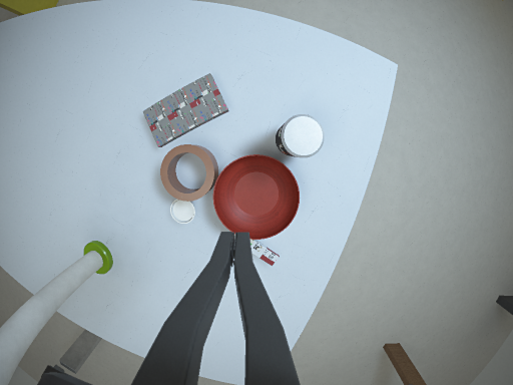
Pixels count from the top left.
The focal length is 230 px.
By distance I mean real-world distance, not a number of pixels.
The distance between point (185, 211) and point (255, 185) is 15.7 centimetres.
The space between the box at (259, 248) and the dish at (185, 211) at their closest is 11.9 centimetres.
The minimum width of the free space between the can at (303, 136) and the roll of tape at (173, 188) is 12.2 centimetres.
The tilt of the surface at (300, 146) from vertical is 90°.
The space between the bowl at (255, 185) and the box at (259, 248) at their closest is 2.3 centimetres.
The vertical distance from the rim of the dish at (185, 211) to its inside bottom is 0.7 centimetres.
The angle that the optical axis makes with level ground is 80°.
